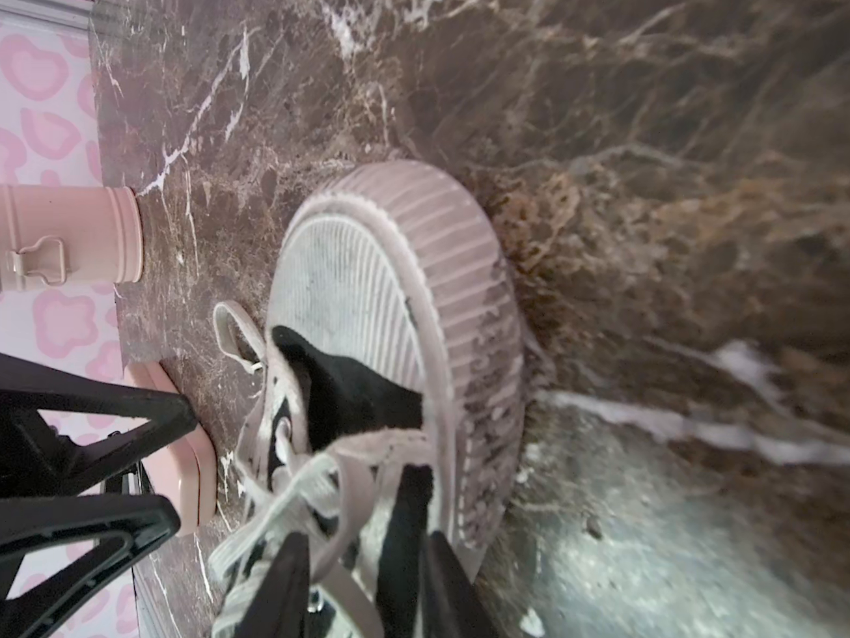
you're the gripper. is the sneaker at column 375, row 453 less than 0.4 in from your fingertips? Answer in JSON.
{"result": false}
